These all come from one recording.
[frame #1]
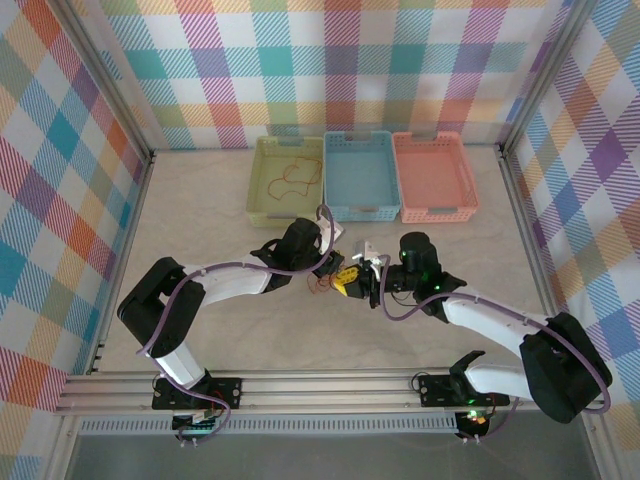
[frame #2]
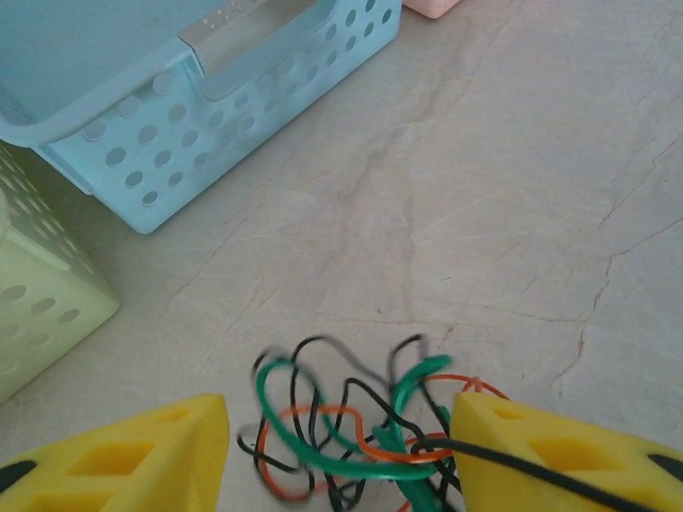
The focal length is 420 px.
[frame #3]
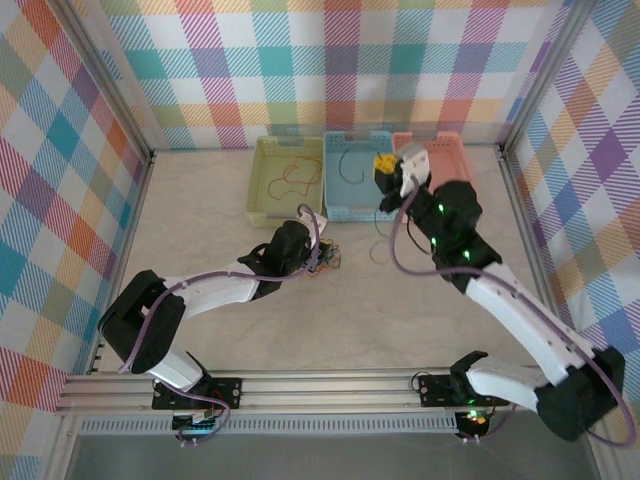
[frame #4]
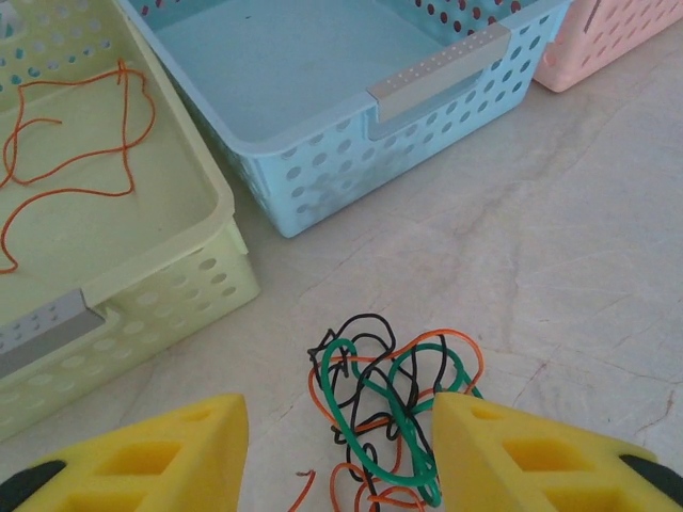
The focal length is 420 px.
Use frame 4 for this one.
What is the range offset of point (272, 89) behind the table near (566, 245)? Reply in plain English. by 85 millimetres
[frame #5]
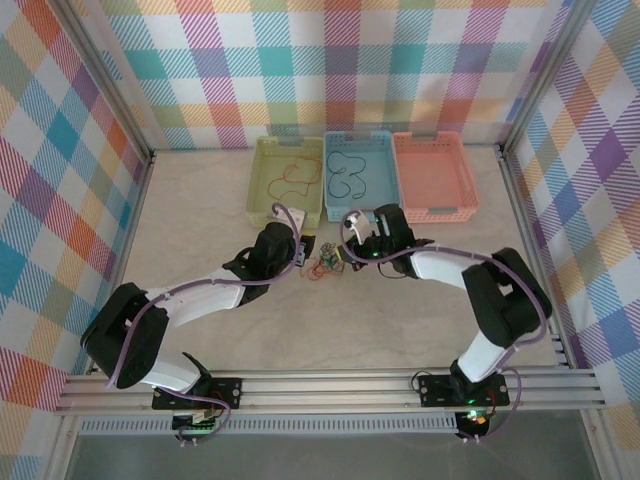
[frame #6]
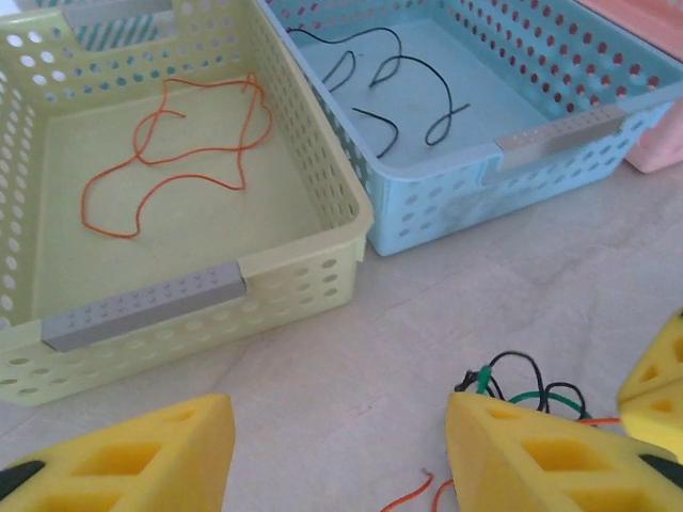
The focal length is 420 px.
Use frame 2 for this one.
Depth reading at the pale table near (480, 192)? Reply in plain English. Maybe 207 millimetres.
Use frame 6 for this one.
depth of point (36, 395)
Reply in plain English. Roughly 214 millimetres.
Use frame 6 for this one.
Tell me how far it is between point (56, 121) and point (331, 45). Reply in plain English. I'd say 264 millimetres.
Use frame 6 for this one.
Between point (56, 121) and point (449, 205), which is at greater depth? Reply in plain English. Point (56, 121), it's more distant.
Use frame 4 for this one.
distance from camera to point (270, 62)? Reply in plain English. 334 millimetres from the camera.
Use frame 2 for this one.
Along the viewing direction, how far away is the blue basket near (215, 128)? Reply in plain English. I'd say 188 millimetres.
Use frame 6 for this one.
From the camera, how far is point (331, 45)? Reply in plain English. 418 millimetres or so.
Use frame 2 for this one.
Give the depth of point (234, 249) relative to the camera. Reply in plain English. The depth is 203 millimetres.
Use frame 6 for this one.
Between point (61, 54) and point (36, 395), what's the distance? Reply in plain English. I'd say 275 millimetres.
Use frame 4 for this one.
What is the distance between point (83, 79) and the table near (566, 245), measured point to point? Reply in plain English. The distance is about 386 millimetres.
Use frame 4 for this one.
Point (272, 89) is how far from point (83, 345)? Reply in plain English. Around 224 millimetres, point to point.
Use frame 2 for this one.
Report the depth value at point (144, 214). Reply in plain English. Estimated at 193 millimetres.
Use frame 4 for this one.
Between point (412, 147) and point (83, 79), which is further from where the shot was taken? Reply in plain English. Point (83, 79) sits farther back.
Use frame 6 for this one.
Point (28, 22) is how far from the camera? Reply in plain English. That's 315 millimetres.
